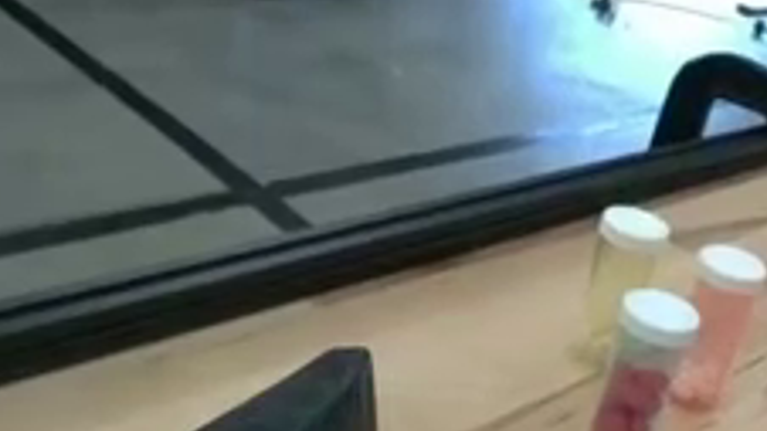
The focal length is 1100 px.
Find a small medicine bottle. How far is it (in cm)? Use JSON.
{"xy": [727, 266], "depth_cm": 42.2}
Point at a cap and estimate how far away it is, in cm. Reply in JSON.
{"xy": [660, 317], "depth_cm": 36.8}
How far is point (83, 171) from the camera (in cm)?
206.3
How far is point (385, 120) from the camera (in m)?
2.611
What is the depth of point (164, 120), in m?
2.343
